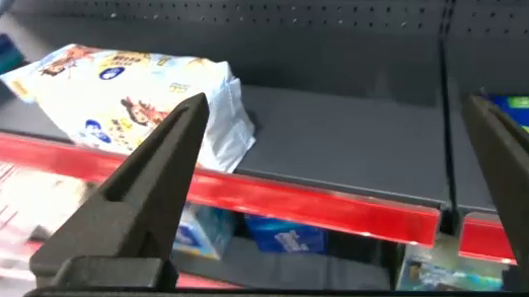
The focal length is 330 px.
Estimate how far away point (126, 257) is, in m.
0.063
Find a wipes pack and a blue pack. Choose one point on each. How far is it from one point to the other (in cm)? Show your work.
Wipes pack: pixel (107, 92), depth ≈ 30.2 cm
Blue pack: pixel (281, 236), depth ≈ 61.9 cm
Difference across the image ≈ 28.1 cm
Depth difference = 61.9 - 30.2 = 31.7 cm
Straight-line distance = √(difference across the image² + depth difference²) = √(28.1² + 31.7²) = 42.4 cm
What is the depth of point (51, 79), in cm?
32.1
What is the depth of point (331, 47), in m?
0.503
